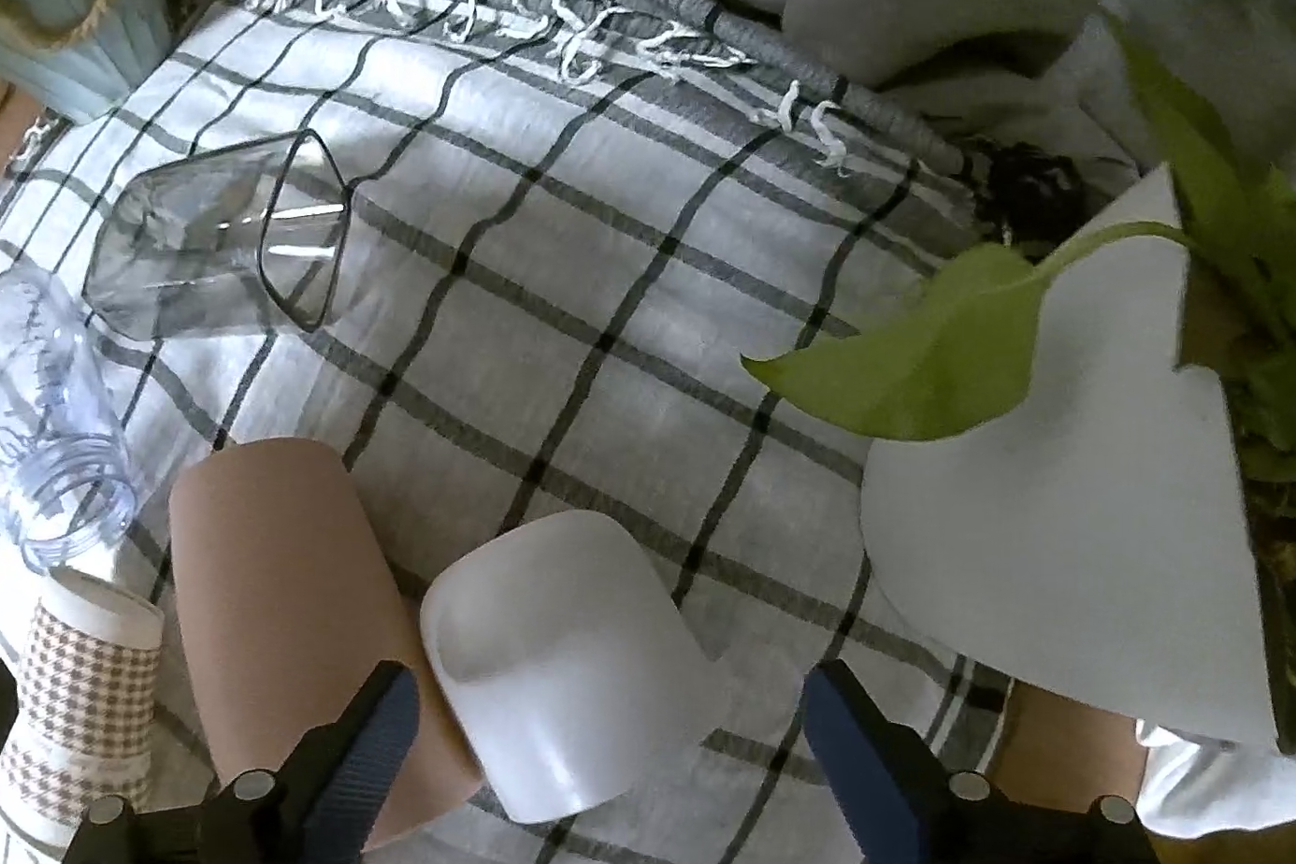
(1) A lid slides in horizontally and hides the pink cup near 281,599 only after hiding the green plant. From which side of the image does it enter: left or right?
Solution: right
(2) A person faces the camera. To push the pink cup near 281,599 toward the green plant, which way should they slide it, their left or right?
Solution: left
(3) If the photo is trimmed a little at a time from the top, which of the pink cup near 281,599 or the green plant gets cut off first?
Solution: the green plant
(4) If a function returns true when its first argument is nearer the camera, does `check(the white cup near 563,666, the green plant)` return true?
Solution: no
(5) Imagine walking toward the camera from a point far beyond both objects along its line of sight. Which would you reach second, the white cup near 563,666 or the green plant?
Solution: the green plant
